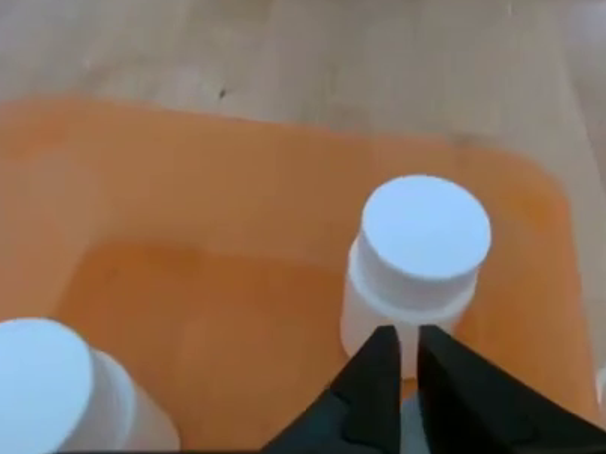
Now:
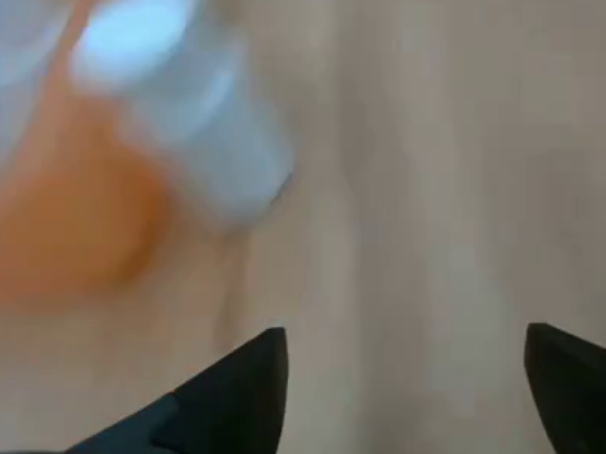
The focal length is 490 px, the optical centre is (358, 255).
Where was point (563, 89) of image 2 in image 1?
out of view
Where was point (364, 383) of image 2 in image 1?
out of view
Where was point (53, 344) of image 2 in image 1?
out of view
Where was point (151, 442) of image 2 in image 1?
on the gripper
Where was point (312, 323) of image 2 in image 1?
out of view
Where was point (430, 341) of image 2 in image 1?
out of view
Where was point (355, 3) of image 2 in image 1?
out of view
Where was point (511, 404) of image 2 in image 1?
out of view
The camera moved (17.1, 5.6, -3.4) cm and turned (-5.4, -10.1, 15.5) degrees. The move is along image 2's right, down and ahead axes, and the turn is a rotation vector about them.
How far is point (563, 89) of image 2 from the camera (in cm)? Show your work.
In image 1: out of view, so can't triangulate
Depth ≈ 17.9 cm
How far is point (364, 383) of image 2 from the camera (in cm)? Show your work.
In image 1: out of view, so can't triangulate
Depth ≈ 14.6 cm
